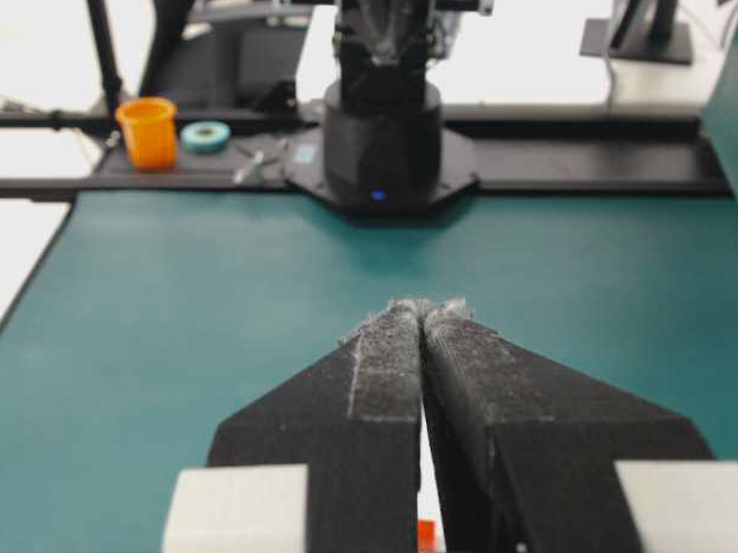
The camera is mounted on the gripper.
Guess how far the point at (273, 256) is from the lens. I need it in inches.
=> 28 inches
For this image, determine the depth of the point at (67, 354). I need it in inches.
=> 24 inches
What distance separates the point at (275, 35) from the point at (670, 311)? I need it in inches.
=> 46 inches
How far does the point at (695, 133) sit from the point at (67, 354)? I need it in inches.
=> 29 inches
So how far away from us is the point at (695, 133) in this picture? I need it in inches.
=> 37 inches
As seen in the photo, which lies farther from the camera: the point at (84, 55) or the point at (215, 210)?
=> the point at (84, 55)
